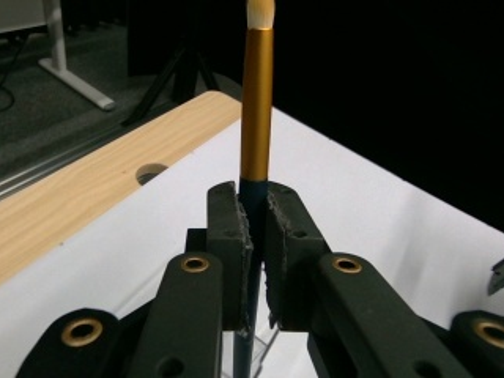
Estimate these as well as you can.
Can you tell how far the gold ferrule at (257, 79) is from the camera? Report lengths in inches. 3.4 in
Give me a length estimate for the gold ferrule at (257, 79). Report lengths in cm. 3.8 cm
